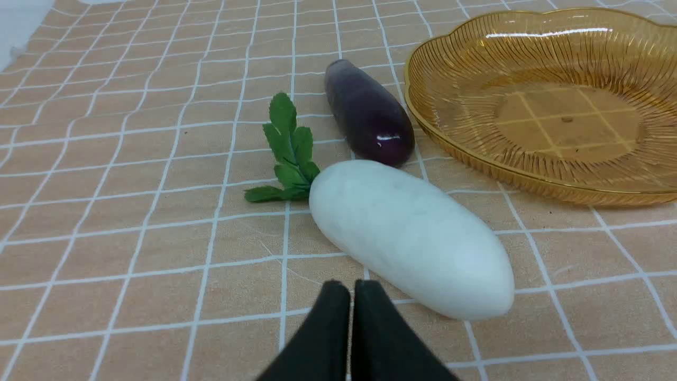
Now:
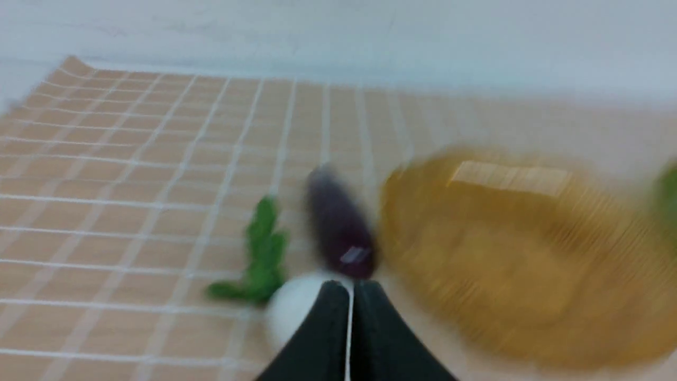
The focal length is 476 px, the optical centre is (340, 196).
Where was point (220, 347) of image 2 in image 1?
[268, 247]
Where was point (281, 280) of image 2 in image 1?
[312, 175]
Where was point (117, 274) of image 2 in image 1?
[155, 197]
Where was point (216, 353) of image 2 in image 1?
[265, 252]
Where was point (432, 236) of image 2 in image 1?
[464, 112]
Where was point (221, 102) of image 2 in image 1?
[222, 16]
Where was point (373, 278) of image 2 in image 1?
[409, 162]
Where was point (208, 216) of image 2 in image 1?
[232, 130]
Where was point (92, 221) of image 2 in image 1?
[120, 152]
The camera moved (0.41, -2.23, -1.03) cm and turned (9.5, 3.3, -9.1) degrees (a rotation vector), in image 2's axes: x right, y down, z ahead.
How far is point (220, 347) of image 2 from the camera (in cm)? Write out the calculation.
Match in image 1: (268, 247)
Lens distortion: small
Without the rotation = (268, 247) rotated by (-9.5, -3.3, 9.1) degrees = (223, 315)
Parallax in y = 315 − 347 = -32 px
Pixels from centre = 315 − 196 = 119 px
Depth = (focal length × move down − pixels from centre × move ahead) / parallax = (476 × (-2.23) − 119 × (-1.03)) / (-32) = (-1061.48 − (-122.57)) / (-32) = -938.91 / (-32) = 29.3 cm
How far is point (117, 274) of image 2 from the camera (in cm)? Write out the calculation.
Match in image 1: (155, 197)
Lens distortion: small
Without the rotation = (155, 197) rotated by (-9.5, -3.3, 9.1) degrees = (117, 245)
Parallax in y = 245 − 274 = -29 px
Pixels from centre = 245 − 196 = 49 px
Depth = (focal length × move down − pixels from centre × move ahead) / parallax = (476 × (-2.23) − 49 × (-1.03)) / (-29) = (-1061.48 − (-50.47)) / (-29) = -1011.01 / (-29) = 34.9 cm
